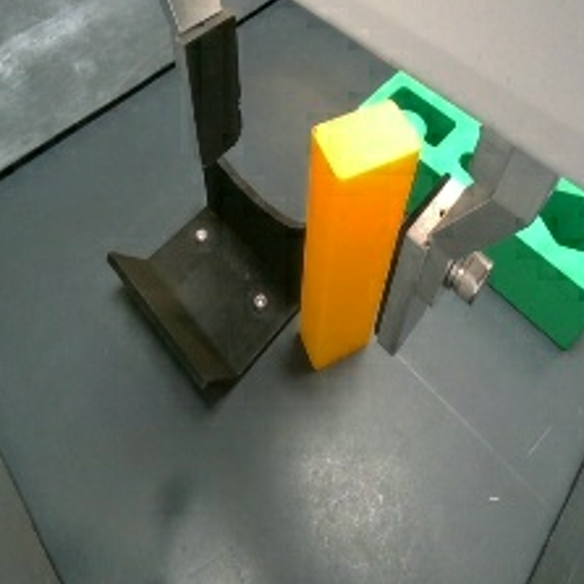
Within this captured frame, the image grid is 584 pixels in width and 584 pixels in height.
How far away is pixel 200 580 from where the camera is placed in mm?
253

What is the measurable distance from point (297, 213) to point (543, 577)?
0.277 metres

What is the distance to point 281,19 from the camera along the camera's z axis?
540 millimetres

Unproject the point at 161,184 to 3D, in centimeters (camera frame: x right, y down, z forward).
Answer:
(-13.0, -8.0, 40.3)

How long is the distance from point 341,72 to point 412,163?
31.7cm

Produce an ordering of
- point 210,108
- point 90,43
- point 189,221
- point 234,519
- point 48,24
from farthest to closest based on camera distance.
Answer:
1. point 90,43
2. point 48,24
3. point 189,221
4. point 234,519
5. point 210,108

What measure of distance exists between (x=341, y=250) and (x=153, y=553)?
189mm

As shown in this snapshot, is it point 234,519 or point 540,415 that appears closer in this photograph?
point 234,519

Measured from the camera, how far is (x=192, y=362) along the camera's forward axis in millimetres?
278

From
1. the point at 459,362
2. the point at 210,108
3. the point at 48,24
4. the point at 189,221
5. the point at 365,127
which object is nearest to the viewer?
the point at 210,108

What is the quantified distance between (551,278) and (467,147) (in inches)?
4.24

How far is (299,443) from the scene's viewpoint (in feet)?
0.963

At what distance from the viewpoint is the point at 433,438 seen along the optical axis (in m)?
0.298

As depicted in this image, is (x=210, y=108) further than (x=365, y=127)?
No

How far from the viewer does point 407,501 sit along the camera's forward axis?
27.9 centimetres

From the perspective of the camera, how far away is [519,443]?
29.9cm

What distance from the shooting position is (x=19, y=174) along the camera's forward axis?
0.404 meters

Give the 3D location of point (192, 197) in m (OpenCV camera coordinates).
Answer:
(-0.097, -0.069, 0.396)

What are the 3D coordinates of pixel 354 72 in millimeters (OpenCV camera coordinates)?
(75, -198, 493)

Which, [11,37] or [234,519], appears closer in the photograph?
[234,519]

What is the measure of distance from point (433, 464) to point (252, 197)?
0.199m

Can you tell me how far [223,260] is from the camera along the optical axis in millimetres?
355

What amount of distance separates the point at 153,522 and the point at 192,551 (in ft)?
0.101
